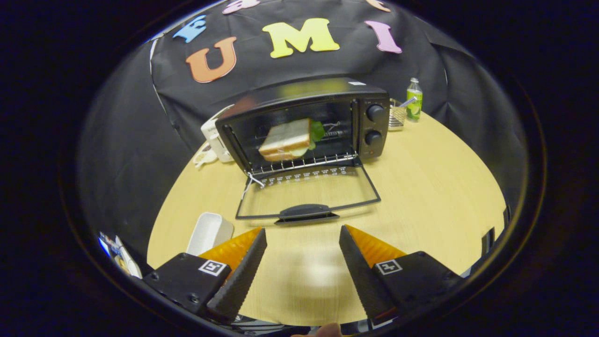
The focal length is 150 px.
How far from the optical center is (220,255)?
0.08 meters

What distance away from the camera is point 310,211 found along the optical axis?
23.3 centimetres

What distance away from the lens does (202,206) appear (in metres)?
0.31

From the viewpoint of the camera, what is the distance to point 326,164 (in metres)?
0.32

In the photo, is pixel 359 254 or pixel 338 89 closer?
pixel 359 254

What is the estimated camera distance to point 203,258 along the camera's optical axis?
0.233 ft

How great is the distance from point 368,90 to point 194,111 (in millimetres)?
880

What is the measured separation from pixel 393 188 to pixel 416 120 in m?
0.40

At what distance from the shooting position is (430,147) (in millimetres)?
329

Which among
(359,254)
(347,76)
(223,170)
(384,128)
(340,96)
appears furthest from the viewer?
(347,76)

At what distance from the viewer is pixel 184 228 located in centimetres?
25.7

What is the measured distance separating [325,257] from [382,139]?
267mm

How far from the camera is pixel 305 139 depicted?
0.27m

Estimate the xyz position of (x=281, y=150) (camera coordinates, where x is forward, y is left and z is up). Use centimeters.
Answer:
(28.6, 4.3, 4.6)

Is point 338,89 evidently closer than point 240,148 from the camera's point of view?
Yes

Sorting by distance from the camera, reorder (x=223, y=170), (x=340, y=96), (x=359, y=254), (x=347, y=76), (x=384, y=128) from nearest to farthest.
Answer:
(x=359, y=254)
(x=340, y=96)
(x=384, y=128)
(x=223, y=170)
(x=347, y=76)

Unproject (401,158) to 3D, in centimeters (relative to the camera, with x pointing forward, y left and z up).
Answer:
(31.8, -24.5, 3.7)

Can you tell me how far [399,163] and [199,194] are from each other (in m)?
0.53

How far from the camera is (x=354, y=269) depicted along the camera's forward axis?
0.09 metres

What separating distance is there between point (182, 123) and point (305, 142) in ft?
2.94

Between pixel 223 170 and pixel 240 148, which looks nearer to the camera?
pixel 240 148

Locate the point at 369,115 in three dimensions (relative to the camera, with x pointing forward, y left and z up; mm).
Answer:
(233, -117, 115)

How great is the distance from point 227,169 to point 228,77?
22.52 inches
